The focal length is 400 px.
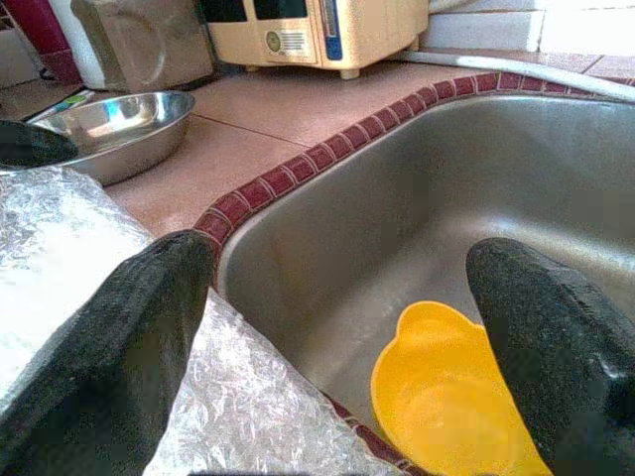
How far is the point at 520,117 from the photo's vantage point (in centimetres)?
33.9

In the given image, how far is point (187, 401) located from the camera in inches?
3.85

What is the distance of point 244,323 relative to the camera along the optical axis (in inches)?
4.65

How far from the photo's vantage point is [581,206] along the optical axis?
340mm

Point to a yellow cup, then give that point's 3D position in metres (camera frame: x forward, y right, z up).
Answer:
(446,396), at (0.262, 0.088, -0.110)

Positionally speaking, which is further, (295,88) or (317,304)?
(295,88)

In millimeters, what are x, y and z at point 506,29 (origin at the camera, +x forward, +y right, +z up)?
(398, 194, 204)

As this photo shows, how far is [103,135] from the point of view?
35.6 centimetres

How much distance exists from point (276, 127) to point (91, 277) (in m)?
0.225

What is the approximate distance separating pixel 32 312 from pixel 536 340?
0.511 feet

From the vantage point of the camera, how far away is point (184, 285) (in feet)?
0.261

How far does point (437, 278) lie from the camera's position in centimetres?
36.4

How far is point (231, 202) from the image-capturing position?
24.6cm

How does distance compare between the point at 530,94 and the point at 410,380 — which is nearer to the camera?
the point at 410,380

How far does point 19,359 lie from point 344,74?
0.351m

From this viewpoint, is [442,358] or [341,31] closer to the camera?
[442,358]

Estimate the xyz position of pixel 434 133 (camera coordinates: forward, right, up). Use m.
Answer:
(0.354, 0.107, 0.087)
